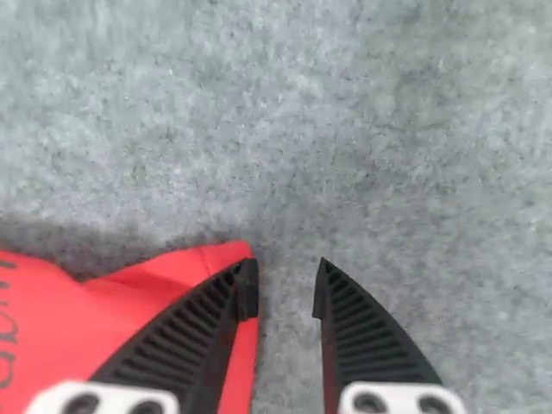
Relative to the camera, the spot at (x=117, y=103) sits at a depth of 5 inches.
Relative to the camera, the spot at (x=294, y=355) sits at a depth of 6 inches.
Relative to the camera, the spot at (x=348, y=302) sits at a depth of 4 inches.
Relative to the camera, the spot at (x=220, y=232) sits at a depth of 6 inches.
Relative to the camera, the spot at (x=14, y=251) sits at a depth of 5 inches.
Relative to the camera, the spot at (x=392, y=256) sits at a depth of 6 inches.
